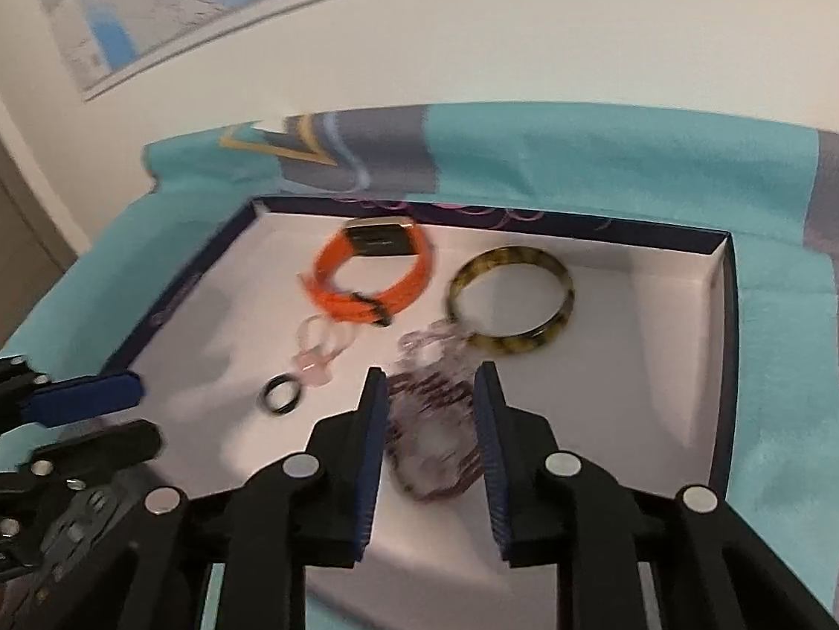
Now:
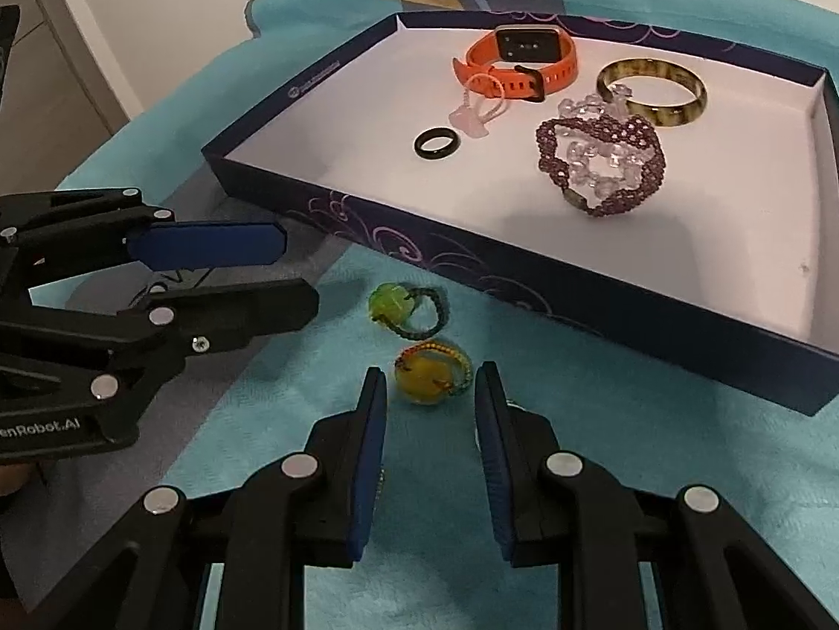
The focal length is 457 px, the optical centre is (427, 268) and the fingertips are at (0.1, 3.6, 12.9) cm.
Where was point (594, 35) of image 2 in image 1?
[450, 222]
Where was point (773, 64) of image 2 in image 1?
[658, 236]
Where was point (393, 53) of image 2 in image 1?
[253, 248]
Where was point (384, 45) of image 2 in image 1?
[244, 240]
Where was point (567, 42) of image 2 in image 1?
[419, 235]
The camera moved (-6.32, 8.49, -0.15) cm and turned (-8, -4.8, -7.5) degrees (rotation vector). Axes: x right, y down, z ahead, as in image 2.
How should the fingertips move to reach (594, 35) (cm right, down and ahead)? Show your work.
In image 1: (450, 222)
Lens distortion: too large to triangulate
Estimated depth ≈ 23.5 cm
Right of the camera ≈ 10.0 cm
Down from the camera ≈ -13.9 cm
From the fingertips = (right, down, depth) - fingertips = (10.0, -13.9, 23.5) - (0.1, 3.6, 12.9) = (9.9, -17.5, 10.6) cm
Between the fingers? no
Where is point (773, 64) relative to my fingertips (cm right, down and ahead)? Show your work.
In image 1: (658, 236)
Lens distortion: too large to triangulate
Estimated depth ≈ 17.5 cm
Right of the camera ≈ 18.6 cm
Down from the camera ≈ -11.0 cm
From the fingertips = (right, down, depth) - fingertips = (18.6, -11.0, 17.5) - (0.1, 3.6, 12.9) = (18.5, -14.6, 4.6) cm
Between the fingers? no
